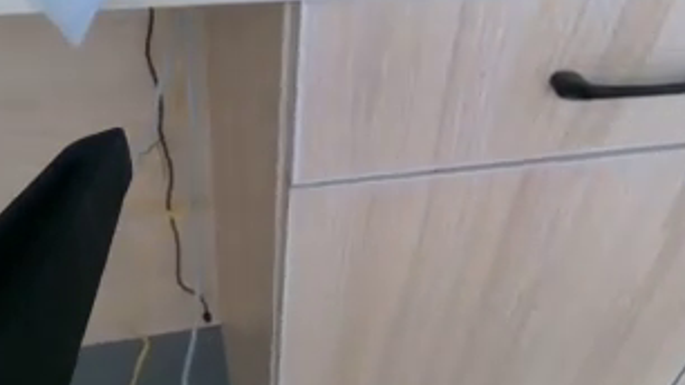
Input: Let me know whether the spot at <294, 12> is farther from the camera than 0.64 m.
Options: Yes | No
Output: No
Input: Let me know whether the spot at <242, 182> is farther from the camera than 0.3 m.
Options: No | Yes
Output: Yes
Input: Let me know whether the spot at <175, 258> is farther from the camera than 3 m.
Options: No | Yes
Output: No
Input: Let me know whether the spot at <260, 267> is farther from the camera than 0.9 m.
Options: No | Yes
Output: No
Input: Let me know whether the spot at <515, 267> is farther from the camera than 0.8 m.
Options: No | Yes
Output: No
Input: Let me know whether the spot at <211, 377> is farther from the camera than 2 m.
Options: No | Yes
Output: No
